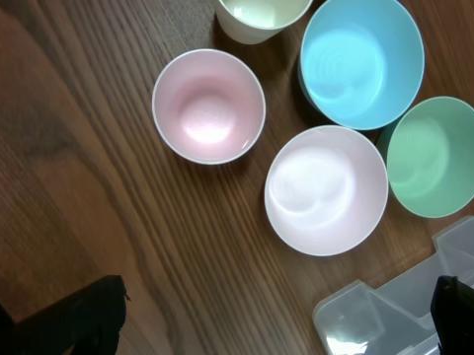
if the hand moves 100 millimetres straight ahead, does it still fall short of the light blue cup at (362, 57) Yes.
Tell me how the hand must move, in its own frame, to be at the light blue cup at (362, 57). Right: 83 millimetres, up: 40 millimetres and forward: 274 millimetres.
